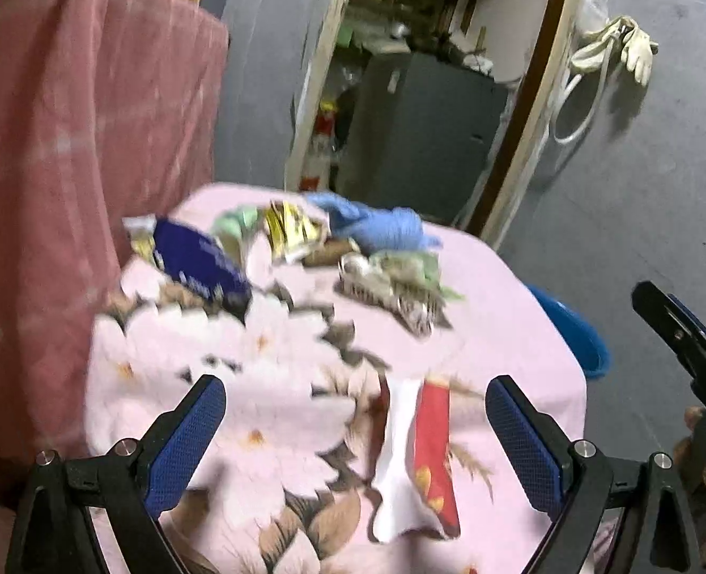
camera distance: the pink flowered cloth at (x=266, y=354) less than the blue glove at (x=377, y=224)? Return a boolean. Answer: True
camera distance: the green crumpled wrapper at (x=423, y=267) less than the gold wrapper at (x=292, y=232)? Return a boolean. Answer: True
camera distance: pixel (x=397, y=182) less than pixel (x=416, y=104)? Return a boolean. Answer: False
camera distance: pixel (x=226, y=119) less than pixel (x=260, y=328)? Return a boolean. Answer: False
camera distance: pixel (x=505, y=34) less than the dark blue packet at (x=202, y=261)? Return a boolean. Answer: False
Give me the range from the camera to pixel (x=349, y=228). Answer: 33.1 cm
